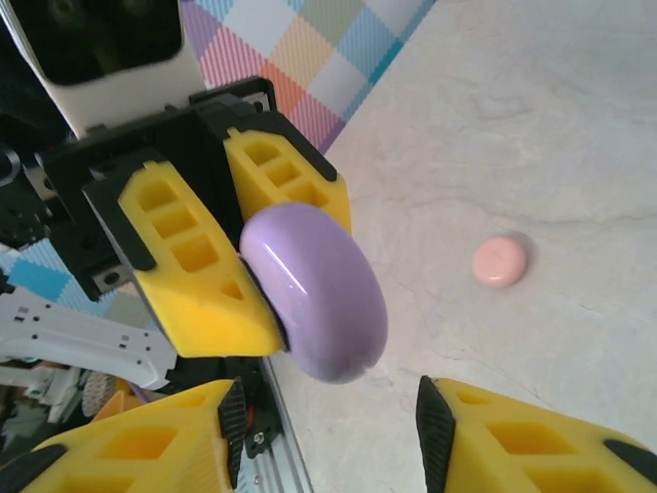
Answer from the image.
What does the arm have to do, in the gripper's frame, to bring its fingertips to the round lilac case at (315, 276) (m)? Roughly is fine. Use a full sentence.
Move 0.00 metres to the left, 0.03 metres up and 0.01 metres forward.
